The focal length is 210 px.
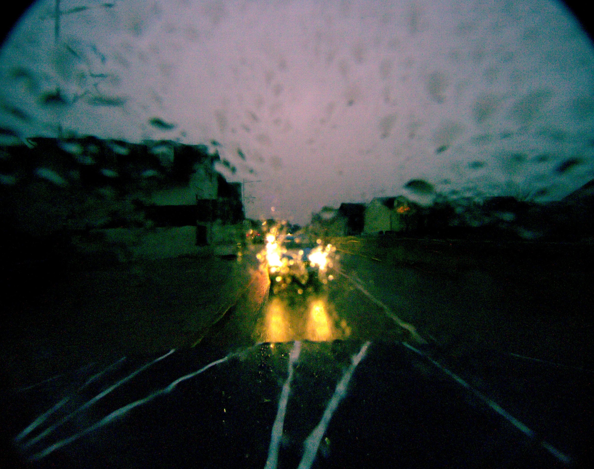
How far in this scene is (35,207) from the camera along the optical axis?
1588 cm

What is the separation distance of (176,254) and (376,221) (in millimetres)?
43360

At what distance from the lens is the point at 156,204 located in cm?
1662

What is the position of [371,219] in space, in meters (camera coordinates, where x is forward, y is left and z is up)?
(49.98, -17.54, 4.25)

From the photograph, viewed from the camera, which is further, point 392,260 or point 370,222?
point 370,222

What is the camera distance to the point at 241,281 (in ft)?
25.9

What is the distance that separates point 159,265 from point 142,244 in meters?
3.92

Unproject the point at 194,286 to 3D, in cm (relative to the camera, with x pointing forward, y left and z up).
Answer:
(708, 353, -167)

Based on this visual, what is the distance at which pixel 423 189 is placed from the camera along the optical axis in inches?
1547

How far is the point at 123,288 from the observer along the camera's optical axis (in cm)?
660

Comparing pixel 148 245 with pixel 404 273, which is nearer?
pixel 404 273

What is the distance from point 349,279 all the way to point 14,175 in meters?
25.3

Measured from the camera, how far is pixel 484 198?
150 ft

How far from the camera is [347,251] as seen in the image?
17.3 m

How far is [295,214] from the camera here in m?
6.46

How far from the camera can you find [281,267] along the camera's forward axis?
20.6 ft

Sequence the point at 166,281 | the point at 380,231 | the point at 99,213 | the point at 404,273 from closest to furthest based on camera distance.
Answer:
the point at 166,281
the point at 404,273
the point at 99,213
the point at 380,231

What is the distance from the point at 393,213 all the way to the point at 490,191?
27914 mm

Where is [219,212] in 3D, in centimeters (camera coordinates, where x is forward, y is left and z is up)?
(1366, 513, 160)

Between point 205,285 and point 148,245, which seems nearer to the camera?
point 205,285

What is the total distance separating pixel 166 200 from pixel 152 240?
4649 mm

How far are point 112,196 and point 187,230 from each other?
26.5ft

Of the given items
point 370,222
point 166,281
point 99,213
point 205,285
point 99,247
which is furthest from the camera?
point 370,222
